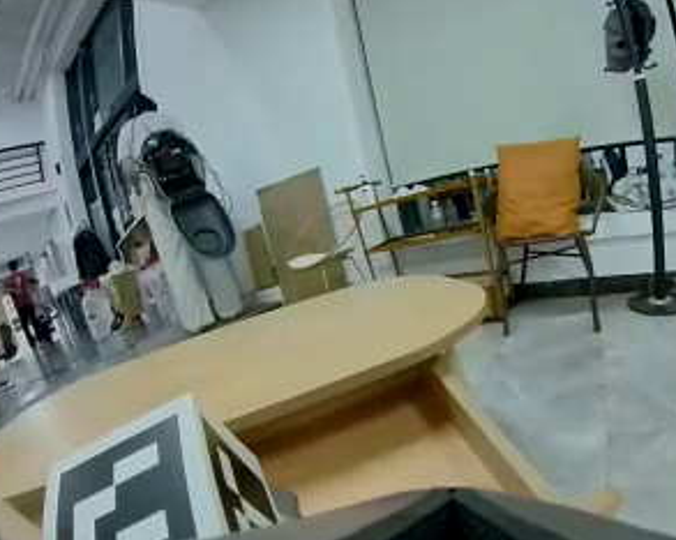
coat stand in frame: 1
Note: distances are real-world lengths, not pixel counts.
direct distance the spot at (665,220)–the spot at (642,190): 214 mm
